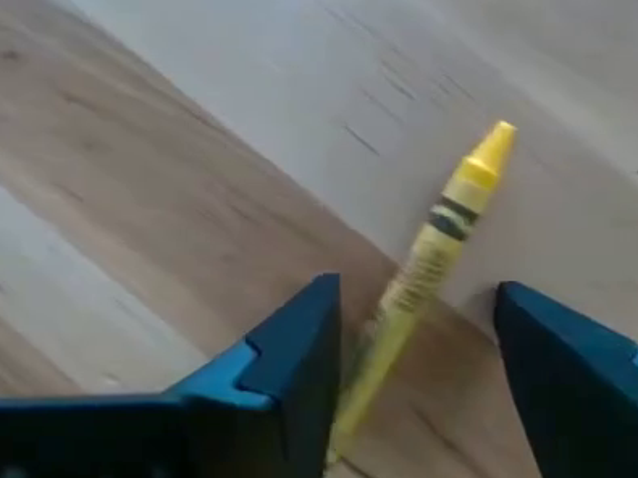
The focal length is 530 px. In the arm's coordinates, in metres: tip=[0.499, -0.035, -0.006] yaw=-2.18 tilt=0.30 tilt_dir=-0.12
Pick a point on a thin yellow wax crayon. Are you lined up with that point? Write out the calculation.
Thin yellow wax crayon: pixel (435, 244)
Spot straight below the gripper: (434, 299)
Offset right in the image ≈ 0.001 m
Offset up in the image ≈ 0.011 m
Image right, in the arm's axes = (cos(yaw), sin(yaw)) = (cos(-2.18), sin(-2.18)) = (-0.572, -0.820)
Image up, in the arm's axes = (-sin(yaw), cos(yaw)) = (0.820, -0.572)
Move = offset right × image right + offset up × image up = 0.001 × (-0.572, -0.820) + 0.011 × (0.820, -0.572) = (0.008, -0.007) m
Goal = tip + move = (0.499, -0.035) + (0.008, -0.007) = (0.507, -0.042) m
Distance to move = √(0.008² + (-0.007)²) = 0.011 m
Lined up (within 0.02 m)? 0.011 < 0.02, so yes
